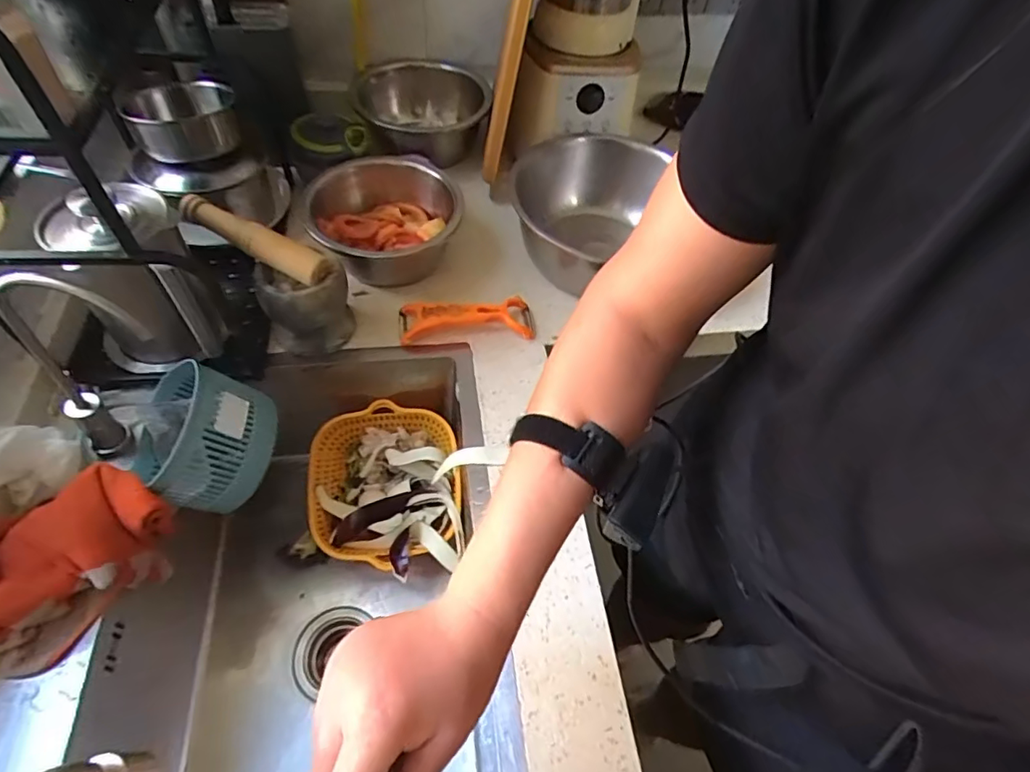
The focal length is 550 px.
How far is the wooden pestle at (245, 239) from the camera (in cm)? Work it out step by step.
Opposite edges: (179, 202), (327, 276)
True size ≈ 18.5 cm
Size in the image = √((327 - 179)² + (276 - 202)²) = 165 px
Depth = focal length × true size / size in the image = 550 × 18.5 / 165 = 61.7 cm
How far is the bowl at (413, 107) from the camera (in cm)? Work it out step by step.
Opposite edges: (351, 97), (492, 97)
True size ≈ 23.4 cm
Size in the image = 492 - 351 = 141 px
Depth = focal length × true size / size in the image = 550 × 23.4 / 141 = 91.3 cm
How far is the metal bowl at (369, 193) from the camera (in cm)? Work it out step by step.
Opposite edges: (304, 219), (461, 219)
True size ≈ 22.4 cm
Size in the image = 461 - 304 = 157 px
Depth = focal length × true size / size in the image = 550 × 22.4 / 157 = 78.5 cm
